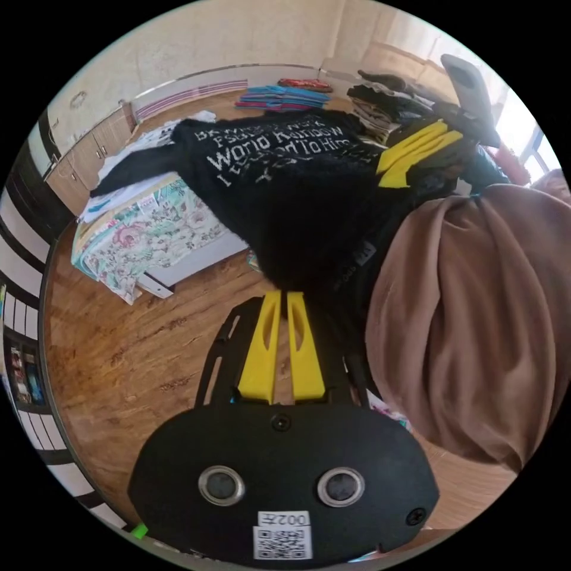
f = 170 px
The range from the camera to pixel x=375, y=256 is 151 millimetres.
The range from the camera to pixel x=364, y=281 is 155 millimetres.
The range from the camera to pixel x=372, y=337 is 150 millimetres.
The range from the camera to pixel x=222, y=148 is 322 millimetres.
